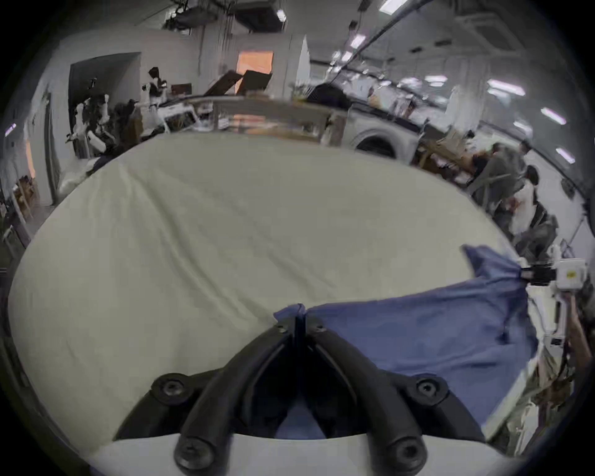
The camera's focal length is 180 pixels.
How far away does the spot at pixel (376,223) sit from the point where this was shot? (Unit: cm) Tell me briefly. Seen from the camera, the spot at pixel (376,223) lies at a depth of 33.4 centimetres.
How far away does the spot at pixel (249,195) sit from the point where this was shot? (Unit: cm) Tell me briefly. Seen from the camera, the spot at pixel (249,195) lies at a depth of 34.0 centimetres.
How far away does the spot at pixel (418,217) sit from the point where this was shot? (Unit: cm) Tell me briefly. Seen from the camera, the spot at pixel (418,217) lies at a depth of 41.5 centimetres.
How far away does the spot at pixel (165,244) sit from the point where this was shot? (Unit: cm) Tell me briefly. Seen from the camera, the spot at pixel (165,244) lies at a depth of 21.2 centimetres.
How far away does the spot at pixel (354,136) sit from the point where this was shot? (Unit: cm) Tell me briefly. Seen from the camera, the spot at pixel (354,136) lies at a depth of 106.3 centimetres.
